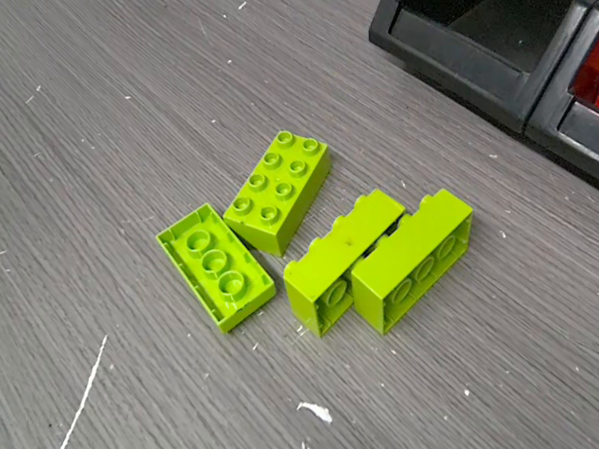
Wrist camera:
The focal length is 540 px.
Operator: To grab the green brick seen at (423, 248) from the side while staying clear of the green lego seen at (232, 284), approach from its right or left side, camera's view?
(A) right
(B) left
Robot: A
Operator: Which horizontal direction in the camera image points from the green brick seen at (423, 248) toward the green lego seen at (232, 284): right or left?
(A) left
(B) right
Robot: A
